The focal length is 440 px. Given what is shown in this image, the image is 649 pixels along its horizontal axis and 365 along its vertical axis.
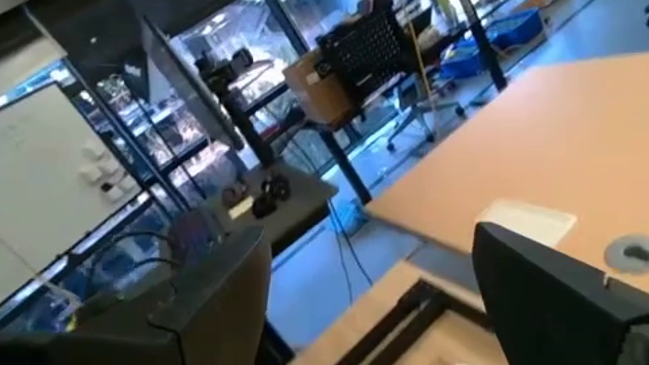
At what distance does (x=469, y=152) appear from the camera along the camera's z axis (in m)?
1.129

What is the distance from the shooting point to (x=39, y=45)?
286.9 centimetres

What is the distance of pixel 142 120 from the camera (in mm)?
3214

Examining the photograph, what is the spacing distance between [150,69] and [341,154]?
144.7 centimetres

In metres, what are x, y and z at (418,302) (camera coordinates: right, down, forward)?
(0.161, 0.204, 0.748)

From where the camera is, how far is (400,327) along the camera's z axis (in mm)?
724

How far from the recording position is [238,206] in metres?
1.244

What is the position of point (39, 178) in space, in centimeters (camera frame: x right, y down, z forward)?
(-172.8, -2.7, 268.0)

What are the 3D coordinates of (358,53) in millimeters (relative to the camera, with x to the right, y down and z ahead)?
(188, -699, 2329)

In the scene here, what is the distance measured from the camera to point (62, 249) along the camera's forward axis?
9.036 ft

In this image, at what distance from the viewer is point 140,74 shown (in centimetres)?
296.0

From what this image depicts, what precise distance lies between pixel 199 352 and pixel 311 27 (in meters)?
4.004

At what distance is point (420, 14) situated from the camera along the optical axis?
8.930 ft

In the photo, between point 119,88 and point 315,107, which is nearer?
point 315,107

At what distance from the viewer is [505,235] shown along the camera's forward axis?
9.4 cm

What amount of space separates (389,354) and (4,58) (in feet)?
10.398

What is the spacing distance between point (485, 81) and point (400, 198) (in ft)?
10.289

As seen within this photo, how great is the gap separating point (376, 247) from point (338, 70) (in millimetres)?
1079

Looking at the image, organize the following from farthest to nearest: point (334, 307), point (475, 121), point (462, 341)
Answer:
point (334, 307), point (475, 121), point (462, 341)

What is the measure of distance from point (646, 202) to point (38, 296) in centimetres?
310.6

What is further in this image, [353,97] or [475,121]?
[353,97]

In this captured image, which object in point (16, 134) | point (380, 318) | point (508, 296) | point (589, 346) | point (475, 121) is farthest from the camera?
point (16, 134)
